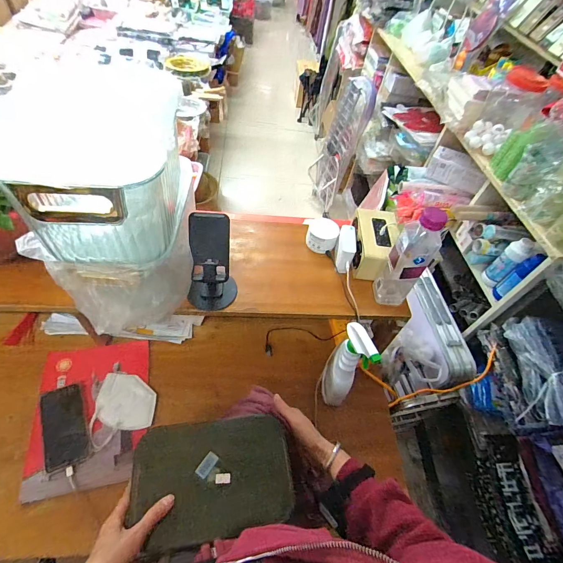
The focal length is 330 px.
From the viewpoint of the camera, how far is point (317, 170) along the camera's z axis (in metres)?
2.445

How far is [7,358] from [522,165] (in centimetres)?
147.4

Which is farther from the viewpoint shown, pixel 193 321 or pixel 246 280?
pixel 193 321

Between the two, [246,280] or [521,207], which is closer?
[246,280]

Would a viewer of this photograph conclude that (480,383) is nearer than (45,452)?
No

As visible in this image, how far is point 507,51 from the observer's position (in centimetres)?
168.8

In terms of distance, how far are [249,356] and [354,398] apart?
285 mm

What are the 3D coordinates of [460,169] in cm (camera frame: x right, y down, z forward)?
(74.0, -46.2, 136.8)

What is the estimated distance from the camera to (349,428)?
0.812 m

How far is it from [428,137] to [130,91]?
5.233 feet

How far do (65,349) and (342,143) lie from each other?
1.940m

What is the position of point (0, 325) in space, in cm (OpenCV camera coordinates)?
(-63.7, 10.2, 75.5)

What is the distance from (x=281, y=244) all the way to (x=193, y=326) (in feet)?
0.980

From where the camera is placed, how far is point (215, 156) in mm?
2750

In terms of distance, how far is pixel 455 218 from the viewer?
125.9 centimetres

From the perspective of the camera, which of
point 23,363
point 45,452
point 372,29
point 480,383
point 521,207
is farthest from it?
point 372,29

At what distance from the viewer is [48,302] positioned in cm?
72.4

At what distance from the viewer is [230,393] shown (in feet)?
2.401

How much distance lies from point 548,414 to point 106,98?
2.224m

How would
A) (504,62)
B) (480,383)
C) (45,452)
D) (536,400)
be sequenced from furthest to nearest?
(504,62), (480,383), (536,400), (45,452)

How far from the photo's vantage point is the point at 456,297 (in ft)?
4.597

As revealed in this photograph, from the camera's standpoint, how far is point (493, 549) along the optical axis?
0.971m

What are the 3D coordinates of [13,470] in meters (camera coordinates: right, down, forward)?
(-0.486, 0.344, 0.595)
